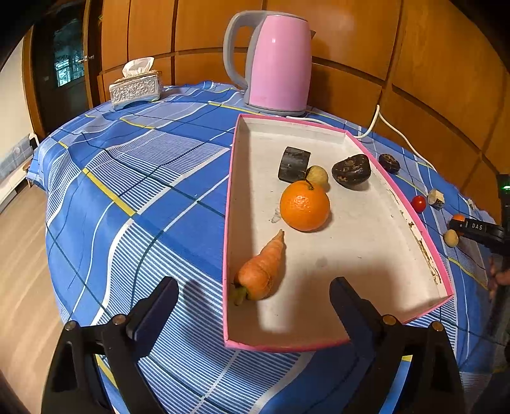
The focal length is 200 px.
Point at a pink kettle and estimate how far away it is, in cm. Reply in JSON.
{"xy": [279, 59], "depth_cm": 27.9}
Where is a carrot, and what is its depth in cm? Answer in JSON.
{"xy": [257, 273], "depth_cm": 10.8}
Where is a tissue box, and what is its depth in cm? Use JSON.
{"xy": [144, 87], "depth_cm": 41.8}
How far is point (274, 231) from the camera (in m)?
0.16
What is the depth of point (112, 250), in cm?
14.1
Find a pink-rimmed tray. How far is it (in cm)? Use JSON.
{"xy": [374, 240], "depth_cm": 16.2}
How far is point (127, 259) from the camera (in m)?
0.14
